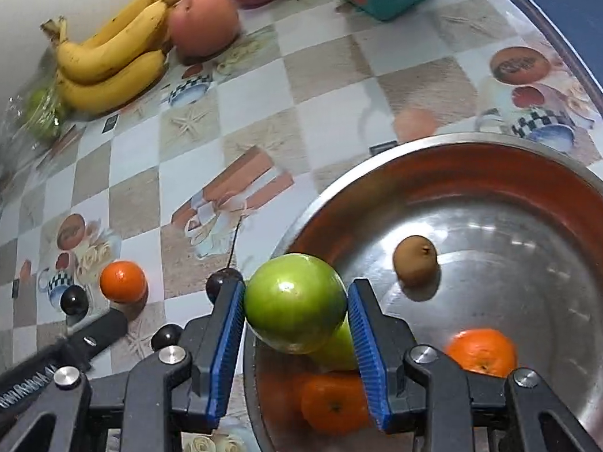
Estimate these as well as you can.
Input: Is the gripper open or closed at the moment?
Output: Closed around a green fruit.
Input: I'm trying to tell which is farther from the camera, the brown kiwi @ <416, 261> or the green apple @ <295, 301>.
Output: the brown kiwi
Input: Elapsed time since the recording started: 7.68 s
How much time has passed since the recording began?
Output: 7.68 s have passed since the recording began.
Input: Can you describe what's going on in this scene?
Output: A gripper with blue pads holds a round green fruit over the edge of a large metal bowl that has a few fruits in it. The bowl sits on a checked tablecloth with printed pictures such as starfish and cups. Bananas, a small orange fruit and some dark round fruits lie on the cloth around it.
